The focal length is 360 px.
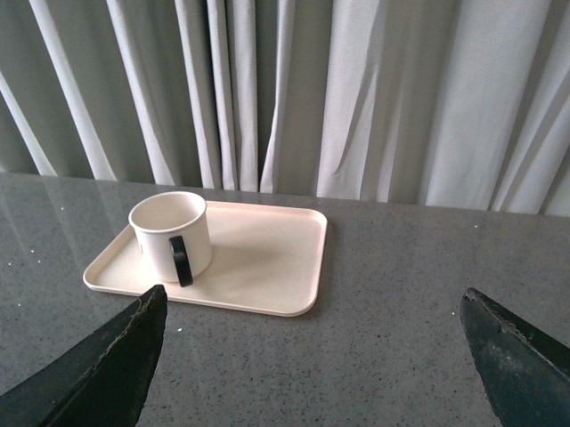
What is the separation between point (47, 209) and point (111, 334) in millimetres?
676

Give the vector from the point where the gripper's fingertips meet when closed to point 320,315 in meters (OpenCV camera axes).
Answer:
(0.032, 0.091, 0.310)

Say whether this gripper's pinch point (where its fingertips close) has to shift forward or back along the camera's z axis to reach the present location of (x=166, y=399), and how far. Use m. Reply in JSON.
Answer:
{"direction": "forward", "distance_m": 0.227}

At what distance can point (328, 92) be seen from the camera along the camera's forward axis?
53.8 centimetres

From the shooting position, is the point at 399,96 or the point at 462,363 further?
the point at 399,96

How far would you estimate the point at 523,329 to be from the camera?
0.080 meters

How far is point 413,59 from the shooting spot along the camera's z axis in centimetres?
48.9

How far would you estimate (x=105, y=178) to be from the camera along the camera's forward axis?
72.1 cm

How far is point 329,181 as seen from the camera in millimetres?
617

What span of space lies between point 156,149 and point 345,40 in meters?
0.381

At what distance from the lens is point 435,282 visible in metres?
0.453

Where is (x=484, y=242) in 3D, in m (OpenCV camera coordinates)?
(0.295, 0.037, 0.523)

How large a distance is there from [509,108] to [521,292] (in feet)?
0.803

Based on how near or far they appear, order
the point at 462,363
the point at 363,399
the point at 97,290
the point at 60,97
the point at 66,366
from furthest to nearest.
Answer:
the point at 60,97 > the point at 97,290 > the point at 462,363 > the point at 363,399 > the point at 66,366

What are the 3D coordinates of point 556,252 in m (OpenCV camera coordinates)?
(0.387, 0.049, 0.502)

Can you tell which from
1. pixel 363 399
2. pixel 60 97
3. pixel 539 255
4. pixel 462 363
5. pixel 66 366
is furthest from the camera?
pixel 60 97

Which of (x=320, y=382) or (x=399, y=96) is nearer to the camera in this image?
(x=320, y=382)

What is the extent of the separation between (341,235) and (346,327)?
179mm

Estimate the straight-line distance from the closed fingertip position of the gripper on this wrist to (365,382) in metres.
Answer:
0.283

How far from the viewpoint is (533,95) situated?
47.5 cm

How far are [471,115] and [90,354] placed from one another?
21.97 inches

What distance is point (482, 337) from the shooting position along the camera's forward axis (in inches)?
3.53

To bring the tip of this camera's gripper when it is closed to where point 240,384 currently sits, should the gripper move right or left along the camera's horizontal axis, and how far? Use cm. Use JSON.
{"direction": "left", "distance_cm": 5.1}

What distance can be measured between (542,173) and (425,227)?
0.611 ft

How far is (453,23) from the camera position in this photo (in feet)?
1.543

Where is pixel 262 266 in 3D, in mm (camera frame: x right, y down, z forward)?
(-31, 67, 485)

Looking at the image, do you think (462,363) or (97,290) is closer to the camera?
(462,363)
